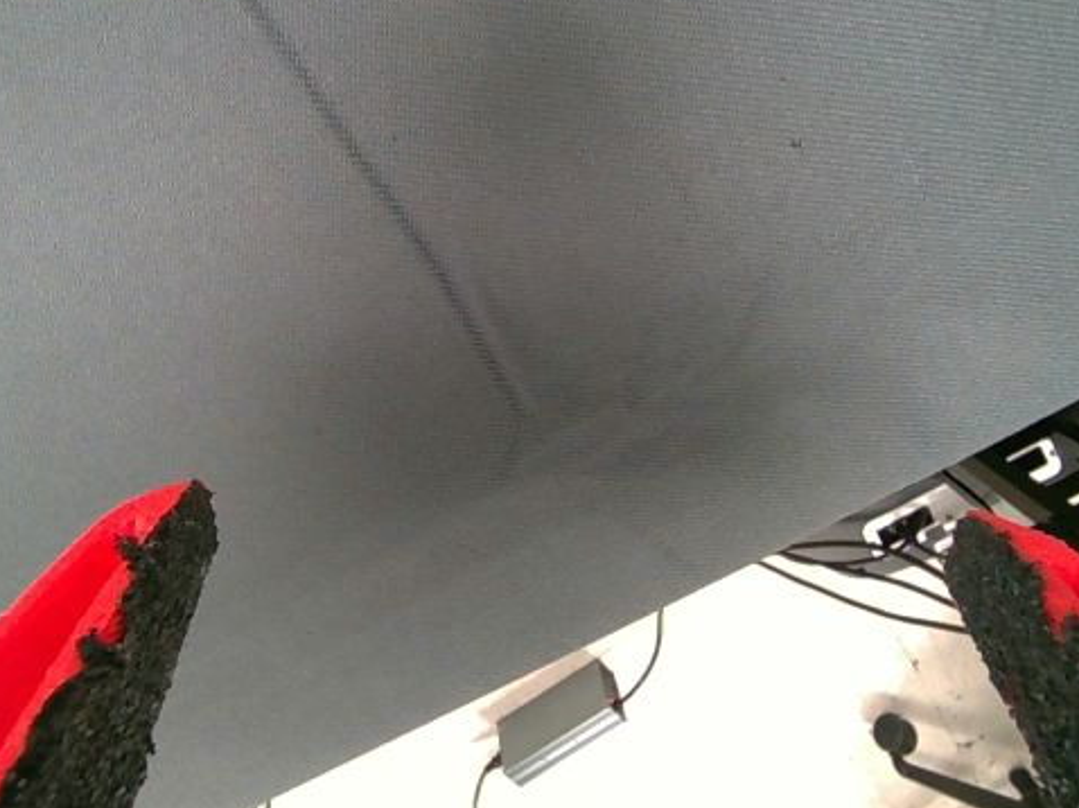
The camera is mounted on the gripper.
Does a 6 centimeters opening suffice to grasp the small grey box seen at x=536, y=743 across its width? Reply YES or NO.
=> NO
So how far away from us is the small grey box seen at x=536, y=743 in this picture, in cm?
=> Along the camera's viewing axis, the small grey box seen at x=536, y=743 is 135.8 centimeters out.
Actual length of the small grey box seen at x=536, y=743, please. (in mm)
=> Measured end to end, the small grey box seen at x=536, y=743 is approximately 217 millimeters.
